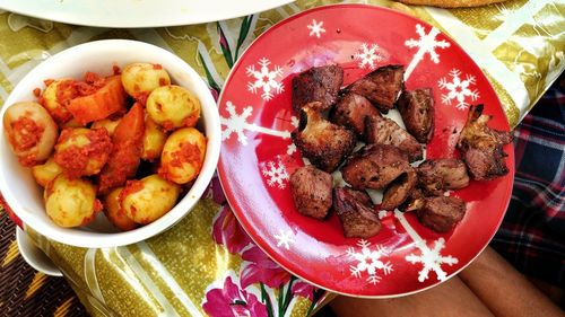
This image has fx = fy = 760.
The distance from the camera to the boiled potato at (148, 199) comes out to 20.0 inches.
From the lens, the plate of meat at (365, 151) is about 23.4 inches away.
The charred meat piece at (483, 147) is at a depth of 23.7 inches.
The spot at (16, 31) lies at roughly 24.0 inches from the camera.
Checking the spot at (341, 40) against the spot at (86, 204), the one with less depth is the spot at (86, 204).
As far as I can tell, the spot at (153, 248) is 23.0 inches from the camera.
